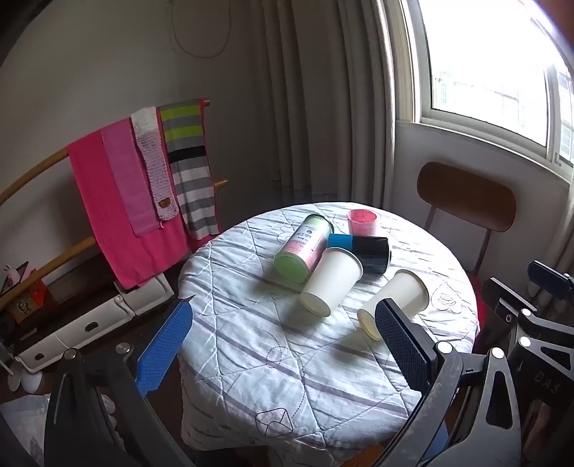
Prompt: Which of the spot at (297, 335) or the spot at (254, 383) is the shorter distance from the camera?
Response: the spot at (254, 383)

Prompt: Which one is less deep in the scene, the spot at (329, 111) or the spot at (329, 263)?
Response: the spot at (329, 263)

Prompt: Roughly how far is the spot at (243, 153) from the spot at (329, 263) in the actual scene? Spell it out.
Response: one hundred thirty centimetres

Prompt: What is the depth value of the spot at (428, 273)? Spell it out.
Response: thirty-four centimetres

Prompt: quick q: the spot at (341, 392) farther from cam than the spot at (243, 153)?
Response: no

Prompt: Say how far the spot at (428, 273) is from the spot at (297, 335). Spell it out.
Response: twenty-six centimetres

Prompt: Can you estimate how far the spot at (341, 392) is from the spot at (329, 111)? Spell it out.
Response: one hundred thirteen centimetres

